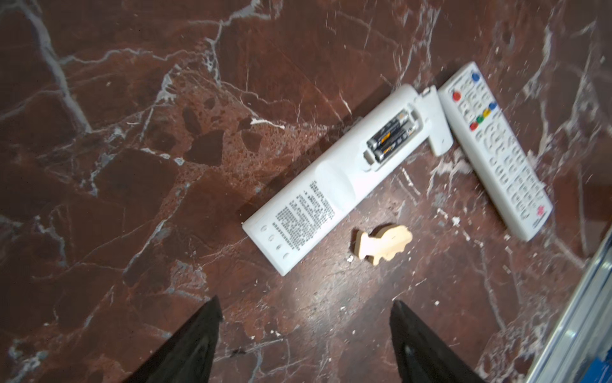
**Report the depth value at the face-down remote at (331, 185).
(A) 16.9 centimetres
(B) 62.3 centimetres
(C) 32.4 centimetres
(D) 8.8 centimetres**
A

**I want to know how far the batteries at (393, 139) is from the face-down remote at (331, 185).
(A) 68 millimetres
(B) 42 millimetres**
A

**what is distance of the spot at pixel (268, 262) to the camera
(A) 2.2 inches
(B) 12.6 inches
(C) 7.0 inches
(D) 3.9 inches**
C

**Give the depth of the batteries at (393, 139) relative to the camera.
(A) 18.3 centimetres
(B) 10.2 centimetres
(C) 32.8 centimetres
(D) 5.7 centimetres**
A

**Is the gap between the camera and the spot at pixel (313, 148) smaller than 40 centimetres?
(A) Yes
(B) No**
A

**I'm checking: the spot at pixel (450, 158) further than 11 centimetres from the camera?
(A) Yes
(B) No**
A

